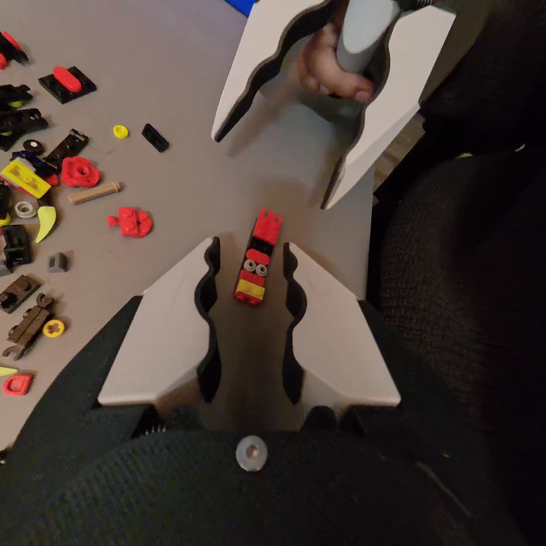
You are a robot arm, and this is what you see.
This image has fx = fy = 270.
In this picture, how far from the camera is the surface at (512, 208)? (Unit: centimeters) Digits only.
19.6
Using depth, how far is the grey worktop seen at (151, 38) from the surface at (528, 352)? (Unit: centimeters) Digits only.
31.0
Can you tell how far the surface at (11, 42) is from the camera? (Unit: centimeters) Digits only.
13.4
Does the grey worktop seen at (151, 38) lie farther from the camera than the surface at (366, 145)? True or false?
True.
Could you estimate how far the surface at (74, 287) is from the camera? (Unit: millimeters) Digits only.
124
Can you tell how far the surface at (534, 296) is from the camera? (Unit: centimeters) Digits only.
15.7
